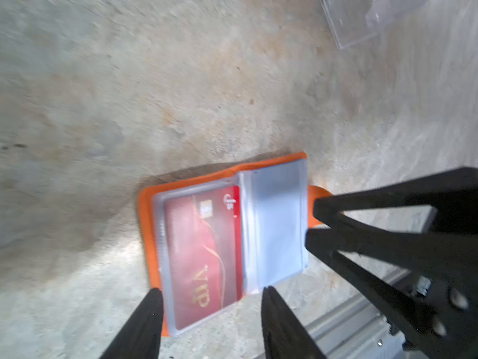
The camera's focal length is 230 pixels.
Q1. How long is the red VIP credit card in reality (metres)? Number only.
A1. 0.08

